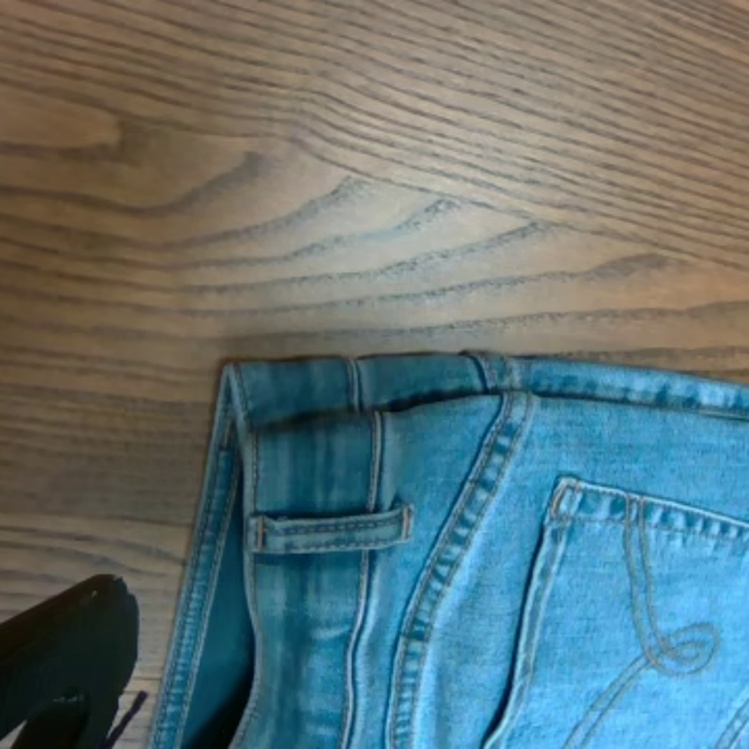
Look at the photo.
(1) Which way would you flick the pocket at (654, 602), left or right from the camera's view, to widen its gap to the denim at (514, 537)?
Solution: Right
(2) Sweeping across the picture rightward, which of the pocket at (654, 602) or the denim at (514, 537) gets touched first?
Solution: The denim
